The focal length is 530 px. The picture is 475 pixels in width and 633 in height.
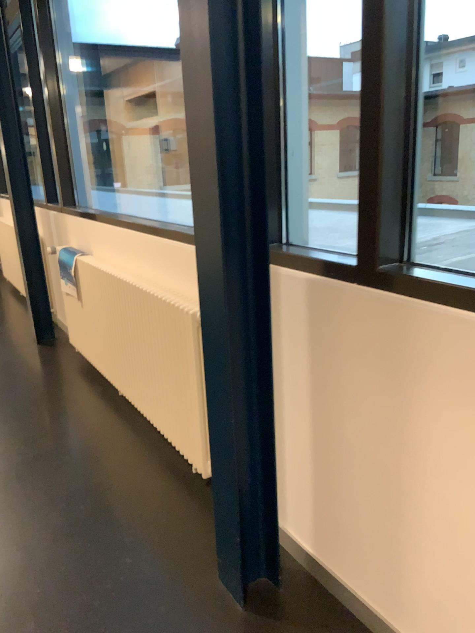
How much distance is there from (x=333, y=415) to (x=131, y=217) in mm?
1789

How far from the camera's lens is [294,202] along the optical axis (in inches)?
70.6

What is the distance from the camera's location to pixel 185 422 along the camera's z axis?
2.34 metres

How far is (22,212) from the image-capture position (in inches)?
165

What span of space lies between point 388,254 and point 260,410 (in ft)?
2.05

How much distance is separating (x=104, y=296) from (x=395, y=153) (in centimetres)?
219

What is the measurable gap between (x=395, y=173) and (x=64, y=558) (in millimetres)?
1741

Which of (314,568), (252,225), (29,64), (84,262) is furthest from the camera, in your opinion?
(29,64)

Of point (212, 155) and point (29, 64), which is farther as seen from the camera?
point (29, 64)

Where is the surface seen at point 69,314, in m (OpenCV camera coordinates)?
(-1.27, 0.03, 4.00)

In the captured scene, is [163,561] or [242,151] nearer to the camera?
[242,151]

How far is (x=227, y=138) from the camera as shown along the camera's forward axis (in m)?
1.35

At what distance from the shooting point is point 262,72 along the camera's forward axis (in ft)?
4.70

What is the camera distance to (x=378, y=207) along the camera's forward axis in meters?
1.34

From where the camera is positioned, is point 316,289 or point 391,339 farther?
point 316,289

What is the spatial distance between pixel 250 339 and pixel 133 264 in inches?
55.1

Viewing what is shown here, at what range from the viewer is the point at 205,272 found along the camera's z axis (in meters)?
1.44

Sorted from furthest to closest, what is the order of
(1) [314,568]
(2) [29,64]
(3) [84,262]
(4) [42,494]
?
(2) [29,64]
(3) [84,262]
(4) [42,494]
(1) [314,568]

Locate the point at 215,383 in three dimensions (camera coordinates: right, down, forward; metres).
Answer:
(-0.06, 0.22, 1.59)

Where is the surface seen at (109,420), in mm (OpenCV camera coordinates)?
(-716, 623, 2965)

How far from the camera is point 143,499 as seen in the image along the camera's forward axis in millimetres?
2252

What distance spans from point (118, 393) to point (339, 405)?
2.01m

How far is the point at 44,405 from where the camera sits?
3.19m
